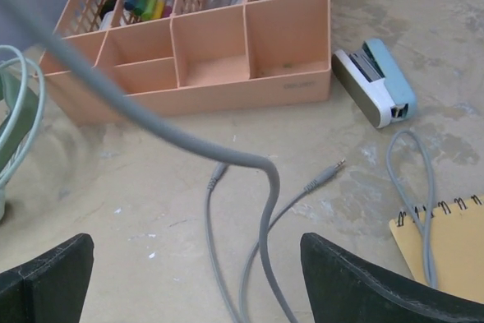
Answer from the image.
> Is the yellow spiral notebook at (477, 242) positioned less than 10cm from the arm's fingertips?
Nope.
